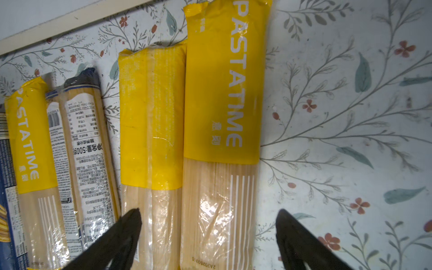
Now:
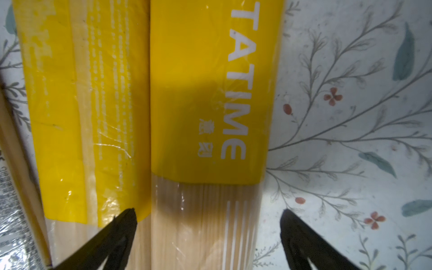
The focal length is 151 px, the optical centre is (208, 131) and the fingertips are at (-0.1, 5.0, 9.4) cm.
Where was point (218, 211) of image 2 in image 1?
[225, 181]
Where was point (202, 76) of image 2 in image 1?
[213, 96]
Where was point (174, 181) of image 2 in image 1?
[196, 160]
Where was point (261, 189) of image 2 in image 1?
[259, 174]
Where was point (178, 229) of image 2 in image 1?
[199, 193]
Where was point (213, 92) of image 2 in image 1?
[220, 105]
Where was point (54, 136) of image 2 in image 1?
[132, 133]
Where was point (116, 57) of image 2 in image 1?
[167, 89]
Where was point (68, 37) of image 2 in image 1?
[144, 80]
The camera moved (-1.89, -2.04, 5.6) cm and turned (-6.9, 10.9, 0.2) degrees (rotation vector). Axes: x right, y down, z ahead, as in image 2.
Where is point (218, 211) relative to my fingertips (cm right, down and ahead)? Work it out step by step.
Same point in image 1: (225, 181)
Lens distortion: small
Without the rotation = (225, 181) rotated by (6.9, -10.9, -0.2) degrees = (196, 161)
Parallax in y = 161 − 211 = -50 px
Pixels from centre = 161 − 131 = 30 px
Depth = (focal length × move down − pixels from centre × move ahead) ÷ parallax = (151 × (-2.04) − 30 × 5.6) ÷ (-50) = (-308.04 − 168) ÷ (-50) = -476.04 ÷ (-50) = 9.5 cm
Right of the camera ≈ 0.7 cm
Down from the camera ≈ 4.7 cm
Offset = (right, down, depth) − fingertips = (0.7, 4.7, 9.5) − (-0.1, 5.0, 9.4) = (0.8, -0.3, 0.1) cm
If I closed now, would that point be between the fingertips? yes
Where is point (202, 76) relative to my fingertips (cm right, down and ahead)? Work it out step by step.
Same point in image 1: (213, 96)
Lens distortion: small
Without the rotation = (213, 96) rotated by (6.9, -10.9, -0.2) degrees = (184, 76)
Parallax in x = 184 − 202 = -18 px
Pixels from centre = 184 − 208 = -24 px
Depth = (focal length × move right − pixels from centre × move ahead) ÷ parallax = (151 × (-1.89) − (-24) × 5.6) ÷ (-18) = (-285.39 − (-134.4)) ÷ (-18) = -150.99 ÷ (-18) = 8.4 cm
Right of the camera ≈ -0.3 cm
Down from the camera ≈ -2.8 cm
Offset = (right, down, depth) − fingertips = (-0.3, -2.8, 8.4) − (-0.1, 5.0, 9.4) = (-0.2, -7.8, -1.0) cm
If I closed now, would that point be between the fingertips? no
